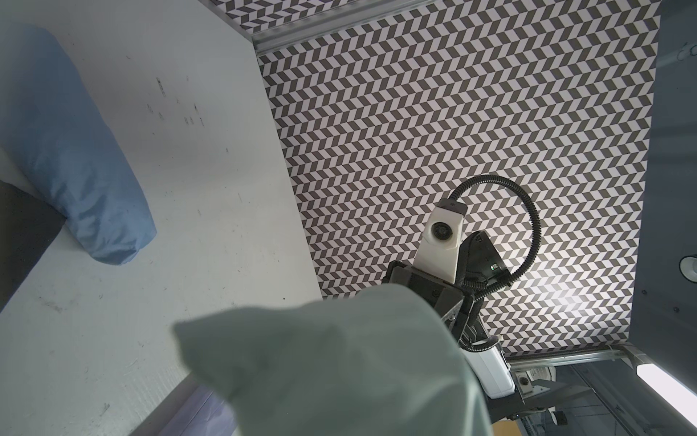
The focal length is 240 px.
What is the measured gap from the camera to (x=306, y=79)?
0.637m

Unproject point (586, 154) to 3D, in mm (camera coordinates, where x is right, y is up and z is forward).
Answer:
(559, 190, 627)

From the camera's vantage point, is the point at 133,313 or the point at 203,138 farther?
the point at 203,138

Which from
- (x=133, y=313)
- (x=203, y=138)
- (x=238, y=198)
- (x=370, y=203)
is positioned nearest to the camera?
(x=133, y=313)

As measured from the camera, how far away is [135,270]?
0.855ft

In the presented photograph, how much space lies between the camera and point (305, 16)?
56.7 centimetres

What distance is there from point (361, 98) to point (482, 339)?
1.917 feet

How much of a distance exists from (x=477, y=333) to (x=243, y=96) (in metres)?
0.612

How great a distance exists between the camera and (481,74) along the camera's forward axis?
1.959ft

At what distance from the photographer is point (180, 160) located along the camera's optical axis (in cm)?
34.1

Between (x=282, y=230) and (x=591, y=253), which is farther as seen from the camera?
(x=591, y=253)

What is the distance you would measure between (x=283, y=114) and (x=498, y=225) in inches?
26.00

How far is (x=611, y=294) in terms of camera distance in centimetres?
72.0

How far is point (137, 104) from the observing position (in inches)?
11.60

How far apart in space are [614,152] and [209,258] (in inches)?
36.51

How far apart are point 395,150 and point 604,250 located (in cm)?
64.3

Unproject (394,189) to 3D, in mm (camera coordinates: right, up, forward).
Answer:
(78, 117, 700)

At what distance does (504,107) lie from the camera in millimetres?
613

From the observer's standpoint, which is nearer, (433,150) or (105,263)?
(105,263)

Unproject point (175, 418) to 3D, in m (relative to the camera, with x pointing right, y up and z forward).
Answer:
(-0.209, -0.188, 0.263)

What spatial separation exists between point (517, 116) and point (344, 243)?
22.29 inches

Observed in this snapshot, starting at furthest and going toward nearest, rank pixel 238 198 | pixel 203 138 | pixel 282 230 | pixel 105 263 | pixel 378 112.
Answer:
pixel 378 112 > pixel 282 230 > pixel 238 198 > pixel 203 138 > pixel 105 263

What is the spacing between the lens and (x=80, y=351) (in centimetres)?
20.9
